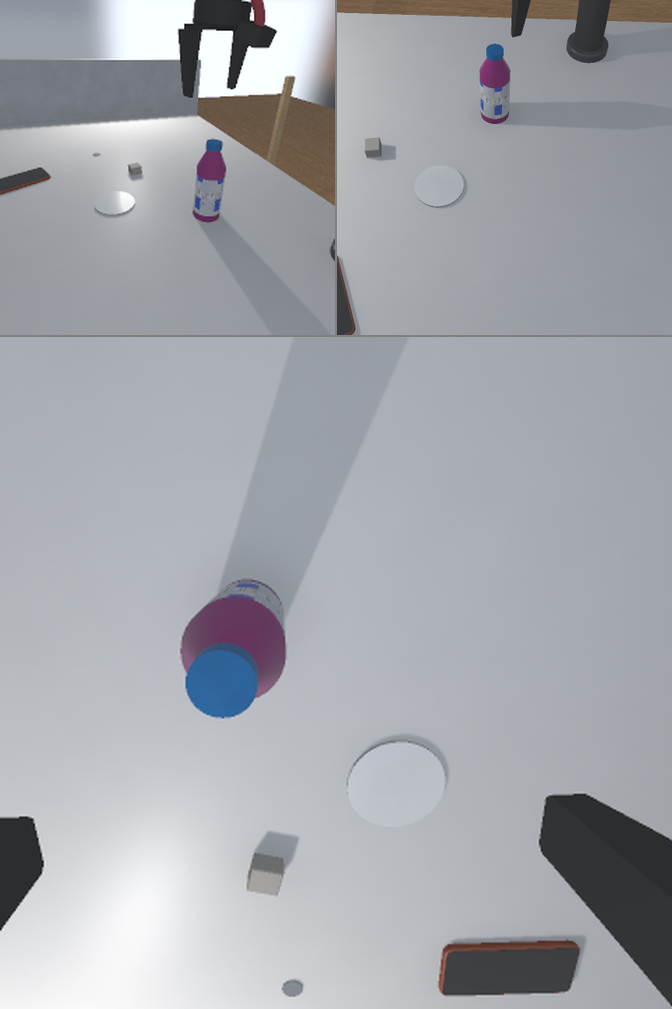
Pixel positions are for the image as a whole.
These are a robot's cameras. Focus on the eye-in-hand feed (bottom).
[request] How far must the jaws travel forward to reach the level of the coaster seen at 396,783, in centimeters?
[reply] 25.8 cm
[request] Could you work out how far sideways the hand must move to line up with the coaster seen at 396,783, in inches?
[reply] 4.0 in right
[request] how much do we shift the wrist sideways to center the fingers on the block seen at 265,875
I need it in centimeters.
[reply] 1.6 cm left
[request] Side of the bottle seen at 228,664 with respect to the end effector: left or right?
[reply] left
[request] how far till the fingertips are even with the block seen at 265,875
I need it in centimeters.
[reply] 24.3 cm
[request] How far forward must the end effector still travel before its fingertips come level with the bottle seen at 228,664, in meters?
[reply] 0.093 m
